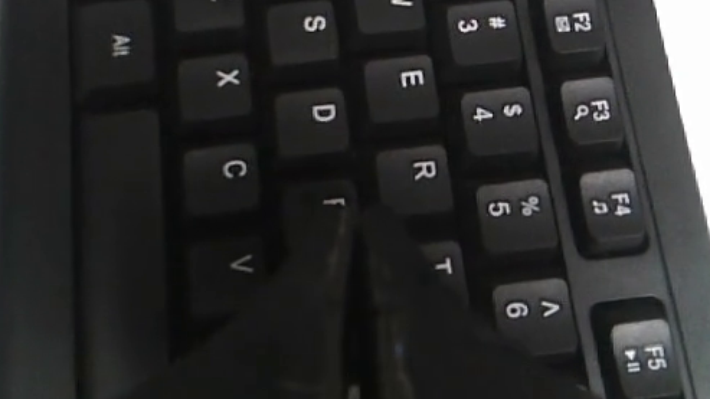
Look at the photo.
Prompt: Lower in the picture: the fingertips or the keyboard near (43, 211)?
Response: The fingertips.

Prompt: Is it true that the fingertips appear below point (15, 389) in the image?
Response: No.

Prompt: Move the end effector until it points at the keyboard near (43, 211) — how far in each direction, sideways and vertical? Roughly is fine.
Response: 6 cm to the left, then 0 cm up.

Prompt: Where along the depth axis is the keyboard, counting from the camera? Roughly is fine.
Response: Approximately 14 cm.

